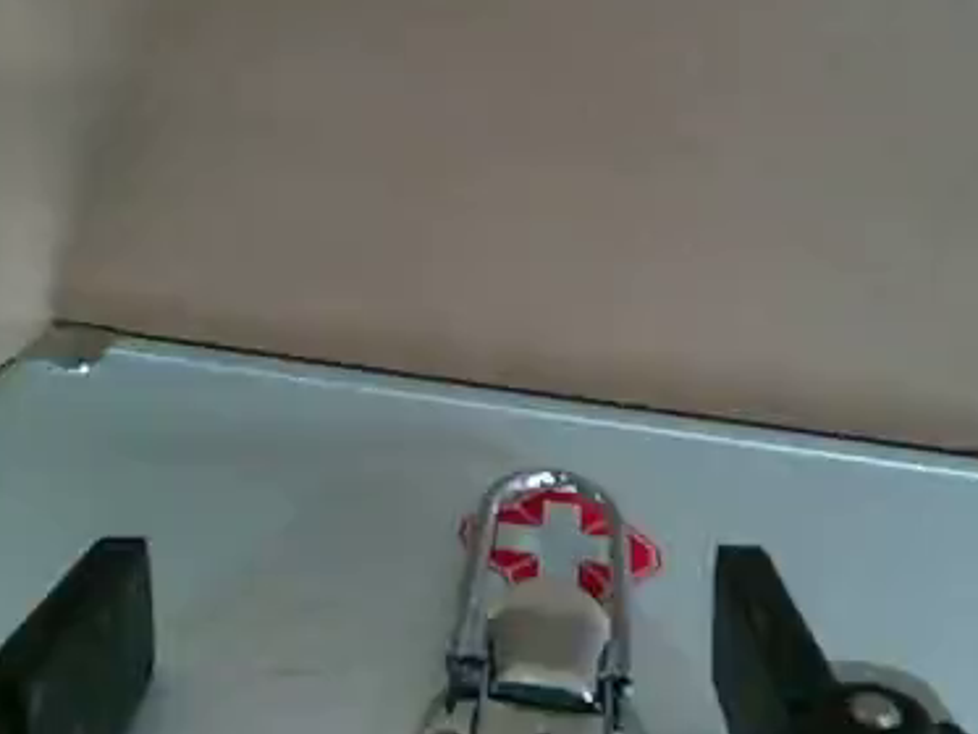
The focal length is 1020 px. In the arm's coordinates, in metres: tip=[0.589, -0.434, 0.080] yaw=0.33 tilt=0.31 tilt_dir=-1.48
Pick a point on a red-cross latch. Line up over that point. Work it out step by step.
Red-cross latch: at (544, 578)
Where the gripper would land: (486, 316)
Gap right in the picture ≈ 0.015 m
Gap up in the picture ≈ -0.007 m
Picture right, in the arm's axes = (cos(yaw), sin(yaw)) = (cos(0.33), sin(0.33)) = (0.946, 0.324)
Picture up, in the arm's axes = (-sin(yaw), cos(yaw)) = (-0.324, 0.946)
Move = gap right × picture right + gap up × picture up = 0.015 × (0.946, 0.324) + (-0.007) × (-0.324, 0.946) = (0.016, -0.002) m
Target = tip + move = (0.589, -0.434) + (0.016, -0.002) = (0.605, -0.436) m
Distance to move = √(0.016² + (-0.002)²) = 0.016 m
Lined up already (within 0.02 m)? 0.016 < 0.02, so yes
